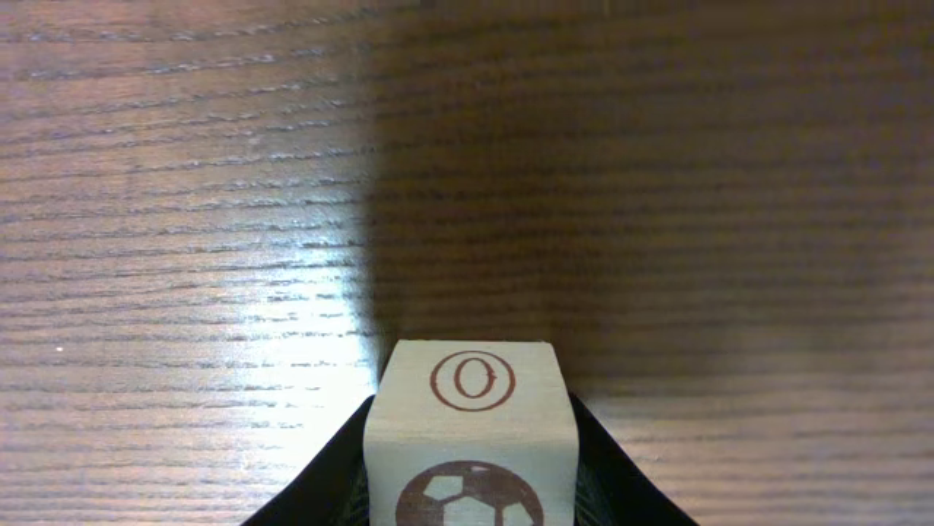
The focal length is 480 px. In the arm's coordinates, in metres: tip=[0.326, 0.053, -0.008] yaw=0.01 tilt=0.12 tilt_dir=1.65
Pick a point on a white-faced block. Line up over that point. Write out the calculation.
White-faced block: pixel (472, 430)
Where the gripper would land: (462, 420)
Offset right in the picture ≈ 0.002 m
Offset up in the picture ≈ 0.017 m, ignoring height (the point only appears below the landing spot because of the viewpoint)
Picture right, in the arm's axes = (cos(yaw), sin(yaw)) = (cos(0.01), sin(0.01)) = (1.000, 0.010)
Picture up, in the arm's axes = (-sin(yaw), cos(yaw)) = (-0.010, 1.000)
Move = offset right × picture right + offset up × picture up = 0.002 × (1.000, 0.010) + 0.017 × (-0.010, 1.000) = (0.002, 0.017) m
Goal = tip + move = (0.326, 0.053) + (0.002, 0.017) = (0.328, 0.070) m
Length of the move = √(0.002² + 0.017²) = 0.017 m
Lined up already (within 0.02 m)? 0.017 < 0.02, so yes
